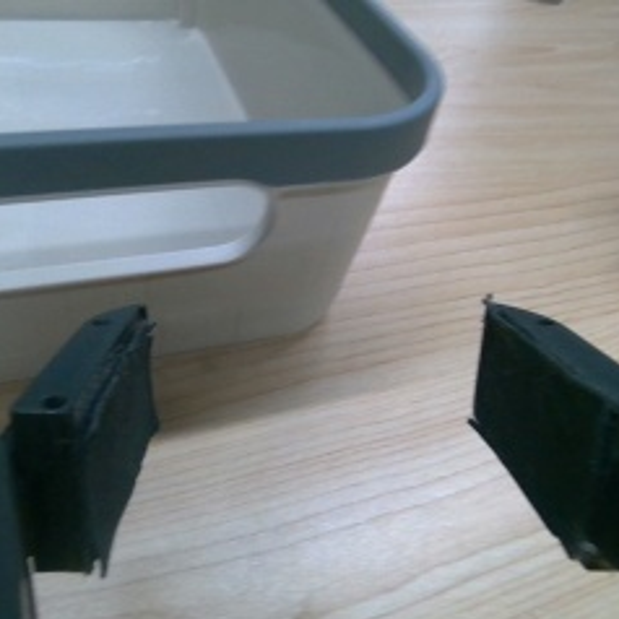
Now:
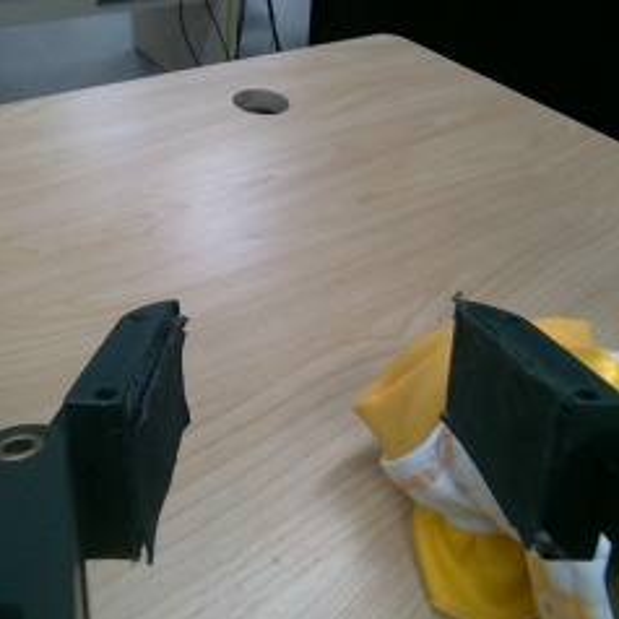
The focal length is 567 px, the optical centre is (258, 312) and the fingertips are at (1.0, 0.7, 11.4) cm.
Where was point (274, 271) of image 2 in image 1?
[558, 115]
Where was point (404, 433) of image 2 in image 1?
out of view
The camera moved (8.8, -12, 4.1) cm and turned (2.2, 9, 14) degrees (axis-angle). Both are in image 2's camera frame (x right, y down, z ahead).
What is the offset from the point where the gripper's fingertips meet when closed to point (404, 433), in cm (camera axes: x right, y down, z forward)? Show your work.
Match in image 1: out of view, so can't triangulate
Depth ≈ 21.3 cm
Right of the camera = (x − centre x) × depth / focal length = (404 − 258) × 21.3 / 567 = 5.5 cm
Down from the camera = (y − centre y) × depth / focal length = (433 − 312) × 21.3 / 567 = 4.5 cm
Offset = (right, down, depth) − fingertips = (5.5, 4.5, 21.3) − (1.0, 0.7, 11.4) = (4.5, 3.8, 9.9) cm
Would the fingertips close on that exact spot? no
